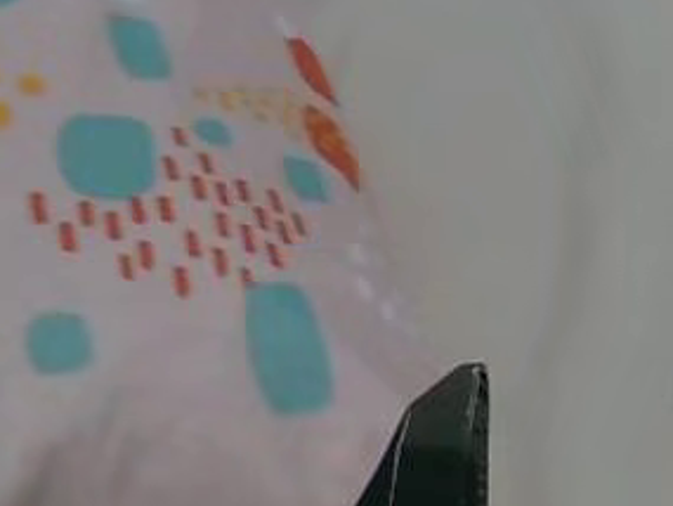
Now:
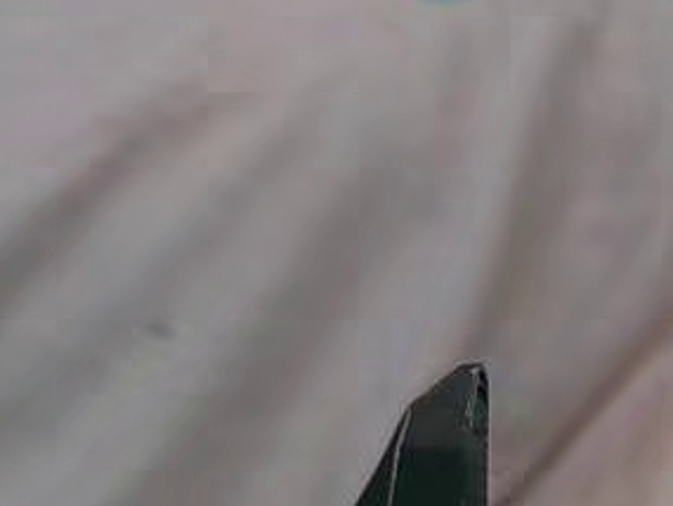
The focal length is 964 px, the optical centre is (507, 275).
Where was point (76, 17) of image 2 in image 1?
out of view
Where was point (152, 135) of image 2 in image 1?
out of view
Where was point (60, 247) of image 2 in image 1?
out of view
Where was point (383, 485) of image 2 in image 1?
on the gripper
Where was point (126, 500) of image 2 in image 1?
out of view
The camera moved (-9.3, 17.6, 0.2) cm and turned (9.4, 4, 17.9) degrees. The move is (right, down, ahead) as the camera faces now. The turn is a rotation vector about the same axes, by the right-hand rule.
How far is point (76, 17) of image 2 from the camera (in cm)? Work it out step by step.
In image 1: out of view, so can't triangulate
Depth ≈ 18.0 cm
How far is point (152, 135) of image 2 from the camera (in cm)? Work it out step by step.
In image 1: out of view, so can't triangulate
Depth ≈ 17.3 cm
